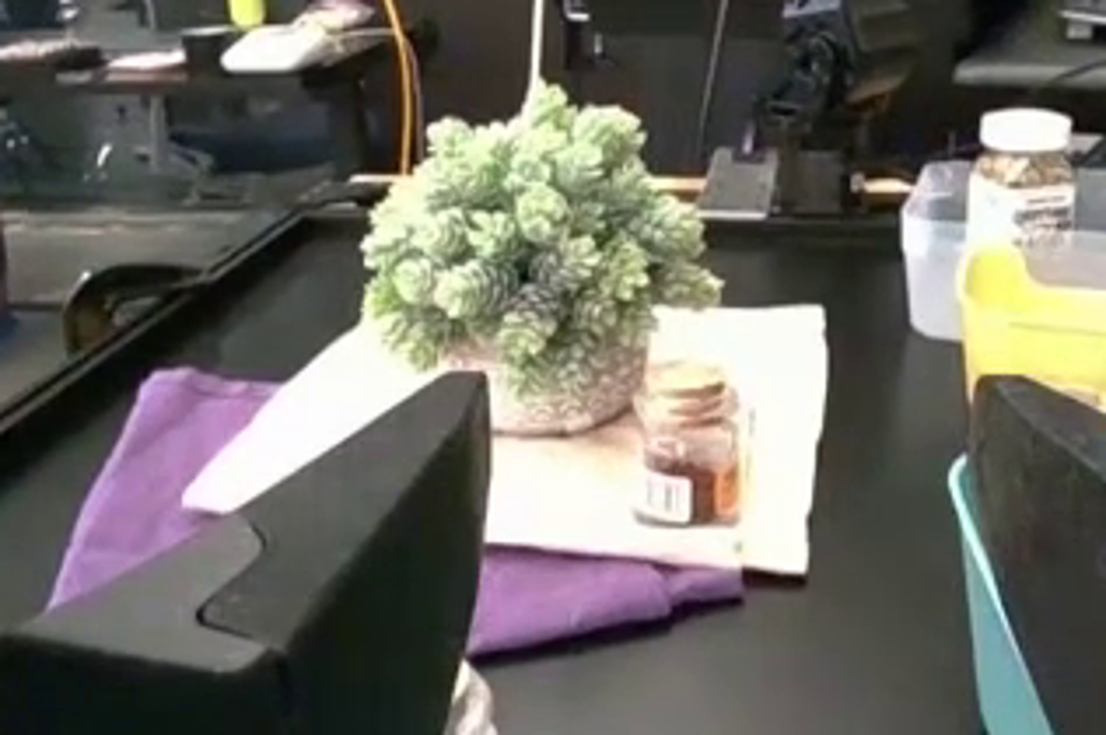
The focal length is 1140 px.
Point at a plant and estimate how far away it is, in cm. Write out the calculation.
Position in the image: (530, 250)
Edges: (374, 326), (646, 173)
Apparent span = √((646 − 374)² + (326 − 173)²) = 312 px
True span ≈ 12.9 cm
Distance = focal length × true span / apparent span = 1140 × 12.9 / 312 = 47.1 cm
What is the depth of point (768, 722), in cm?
34.0
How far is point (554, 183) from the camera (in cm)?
45.3
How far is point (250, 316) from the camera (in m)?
0.67
